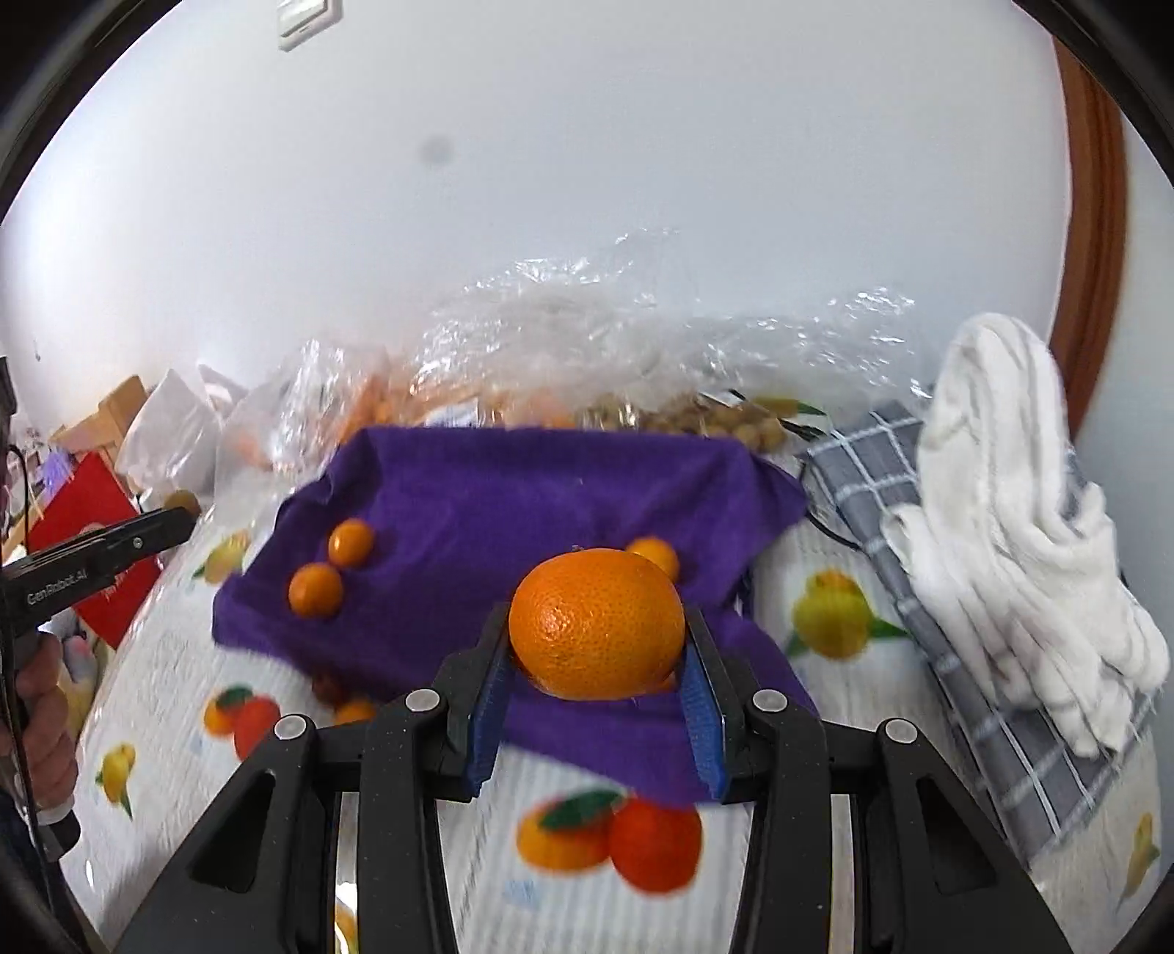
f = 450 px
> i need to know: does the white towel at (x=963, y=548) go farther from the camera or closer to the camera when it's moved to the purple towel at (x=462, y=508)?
farther
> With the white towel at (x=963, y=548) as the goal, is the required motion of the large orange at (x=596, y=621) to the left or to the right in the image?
right
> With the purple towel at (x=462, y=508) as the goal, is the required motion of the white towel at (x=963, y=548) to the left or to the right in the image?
left
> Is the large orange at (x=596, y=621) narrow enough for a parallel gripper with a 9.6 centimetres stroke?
yes
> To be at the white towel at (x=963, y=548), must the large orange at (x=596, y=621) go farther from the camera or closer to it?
farther
